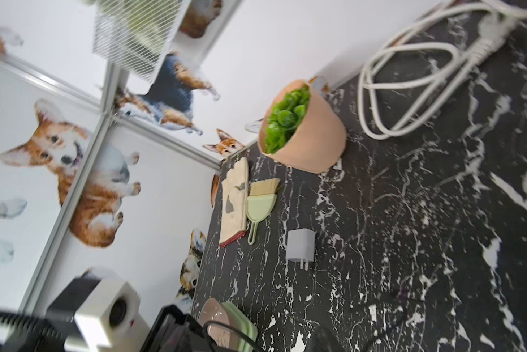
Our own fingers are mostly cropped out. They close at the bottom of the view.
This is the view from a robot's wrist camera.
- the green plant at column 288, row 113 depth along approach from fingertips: 33.3 cm
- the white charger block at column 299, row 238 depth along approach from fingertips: 30.4 cm
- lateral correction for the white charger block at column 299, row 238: right
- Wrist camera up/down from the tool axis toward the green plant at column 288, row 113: up
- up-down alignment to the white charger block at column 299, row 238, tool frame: down 16.7 cm
